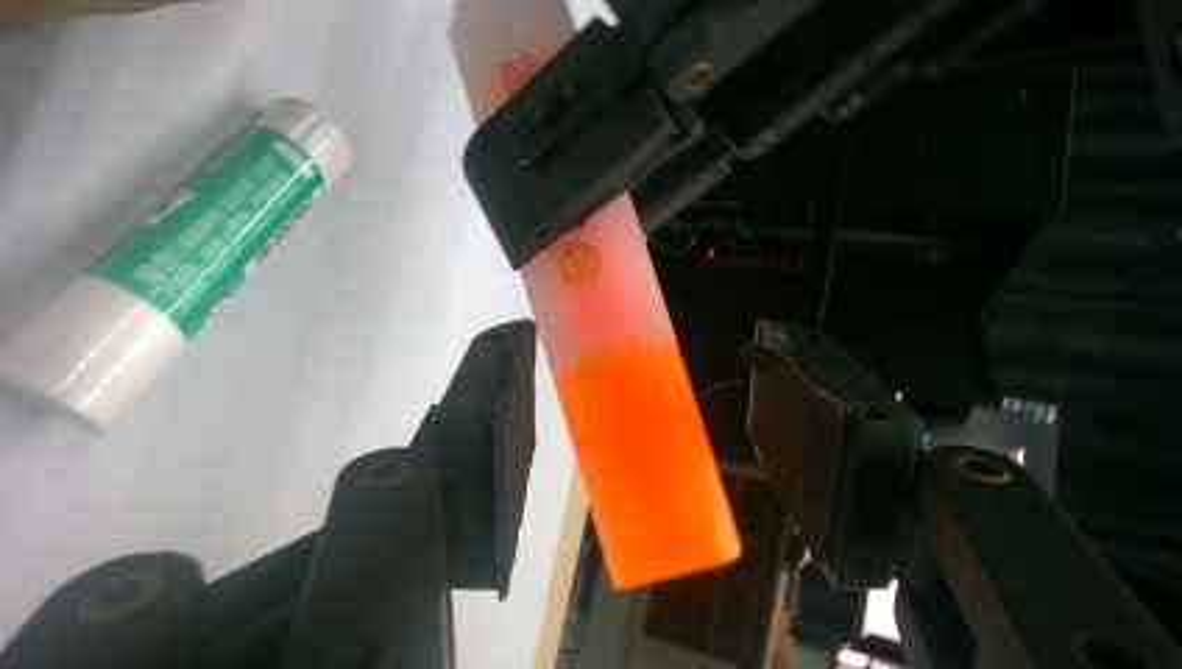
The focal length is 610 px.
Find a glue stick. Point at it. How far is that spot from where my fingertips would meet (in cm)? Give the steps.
Where the fingertips would meet: pixel (637, 368), depth: about 11.2 cm
Glue stick: pixel (101, 341), depth: about 12.3 cm
Ahead = object depth - fingertip depth = 12.3 - 11.2 = 1.1 cm
Right of the fingertips: about -10.9 cm
Down from the fingertips: about -0.5 cm
Straight-line distance = sqrt(ahead^2 + right^2 + down^2) = sqrt(1.1^2 + (-10.9)^2 + (-0.5)^2) = 11.0 cm
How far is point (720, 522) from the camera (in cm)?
10.4
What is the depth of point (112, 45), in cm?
13.9
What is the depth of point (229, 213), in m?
0.145
